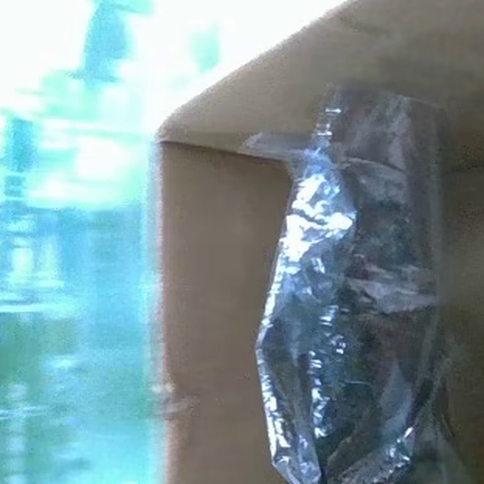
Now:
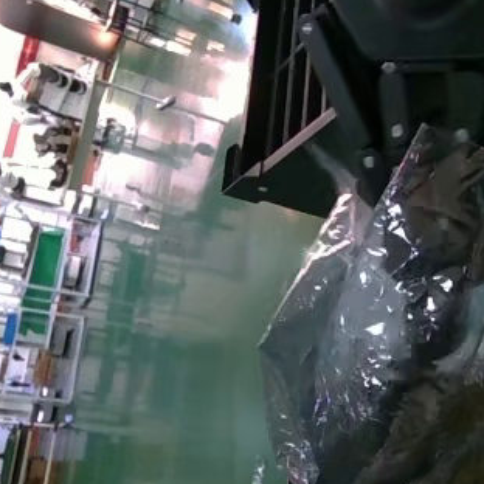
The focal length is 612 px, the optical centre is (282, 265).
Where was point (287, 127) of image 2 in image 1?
out of view
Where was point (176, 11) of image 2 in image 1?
out of view
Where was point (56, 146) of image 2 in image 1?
out of view
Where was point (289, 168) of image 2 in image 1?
out of view
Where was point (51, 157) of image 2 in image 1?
out of view
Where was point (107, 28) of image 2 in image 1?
out of view
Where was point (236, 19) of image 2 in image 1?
out of view
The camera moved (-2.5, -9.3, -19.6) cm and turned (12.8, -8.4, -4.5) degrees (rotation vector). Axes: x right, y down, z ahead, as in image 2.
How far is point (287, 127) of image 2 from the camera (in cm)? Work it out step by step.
In image 1: out of view, so can't triangulate
Depth ≈ 65.2 cm
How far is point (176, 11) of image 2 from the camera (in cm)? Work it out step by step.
In image 1: out of view, so can't triangulate
Depth ≈ 604.4 cm
